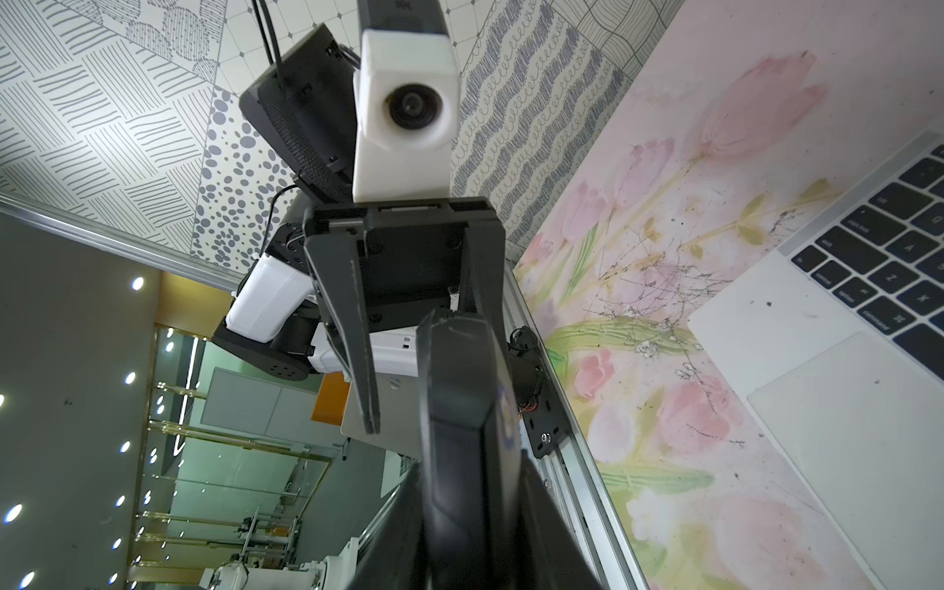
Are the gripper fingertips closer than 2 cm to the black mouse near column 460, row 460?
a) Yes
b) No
b
